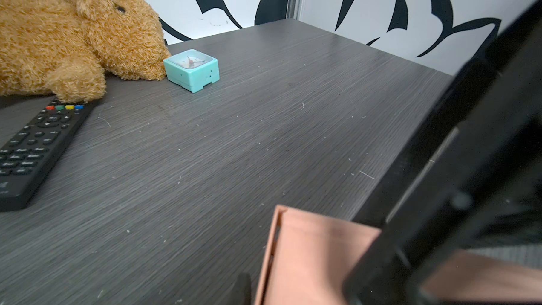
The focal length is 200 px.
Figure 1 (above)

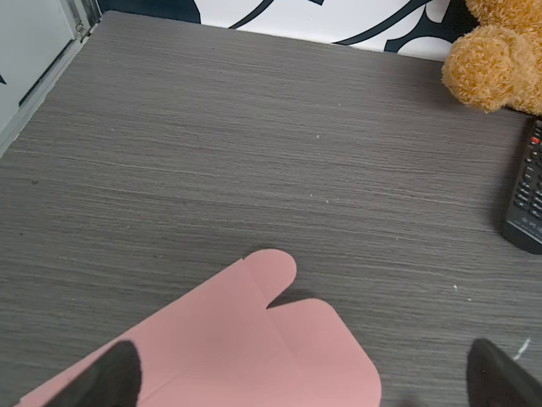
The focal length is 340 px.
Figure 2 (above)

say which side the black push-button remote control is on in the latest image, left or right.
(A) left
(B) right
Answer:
B
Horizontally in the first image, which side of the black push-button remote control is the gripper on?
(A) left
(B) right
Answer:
B
